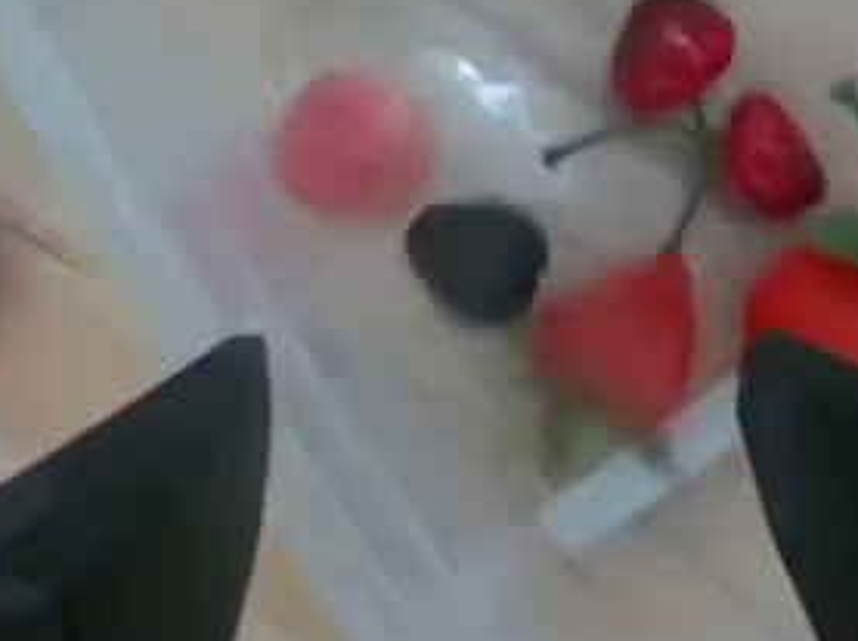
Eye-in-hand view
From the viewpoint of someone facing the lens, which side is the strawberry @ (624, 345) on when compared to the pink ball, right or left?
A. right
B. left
B.
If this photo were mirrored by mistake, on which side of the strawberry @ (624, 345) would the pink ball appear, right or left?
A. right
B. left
A.
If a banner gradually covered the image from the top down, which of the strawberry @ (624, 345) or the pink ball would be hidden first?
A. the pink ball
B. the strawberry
A.
